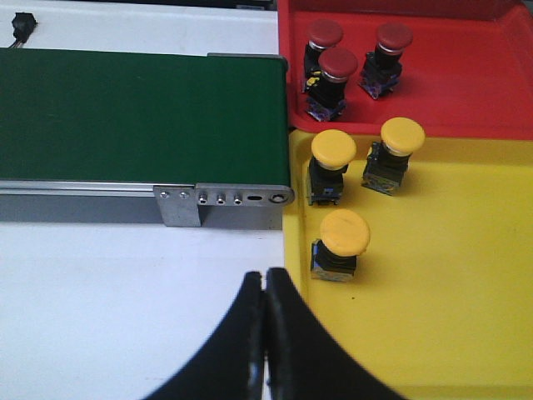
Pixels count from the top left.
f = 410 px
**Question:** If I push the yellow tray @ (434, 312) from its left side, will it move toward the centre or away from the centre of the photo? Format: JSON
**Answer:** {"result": "away from the centre"}

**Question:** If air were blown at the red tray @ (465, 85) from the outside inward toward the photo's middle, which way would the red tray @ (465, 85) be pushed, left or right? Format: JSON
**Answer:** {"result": "left"}

